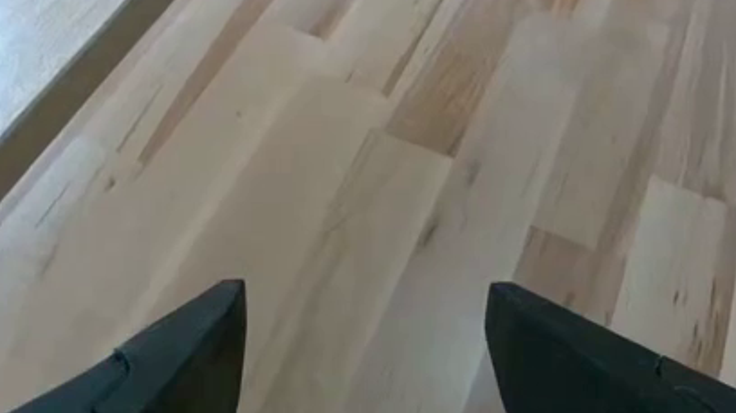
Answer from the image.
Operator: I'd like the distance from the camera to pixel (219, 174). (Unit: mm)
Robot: ~280mm
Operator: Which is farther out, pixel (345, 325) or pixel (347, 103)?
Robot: Pixel (347, 103)
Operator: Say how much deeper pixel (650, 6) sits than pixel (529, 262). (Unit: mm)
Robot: ~81mm
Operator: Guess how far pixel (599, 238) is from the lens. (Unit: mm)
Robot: ~271mm
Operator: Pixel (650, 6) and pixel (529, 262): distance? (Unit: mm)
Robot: ~185mm
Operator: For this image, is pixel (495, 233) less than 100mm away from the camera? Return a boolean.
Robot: False
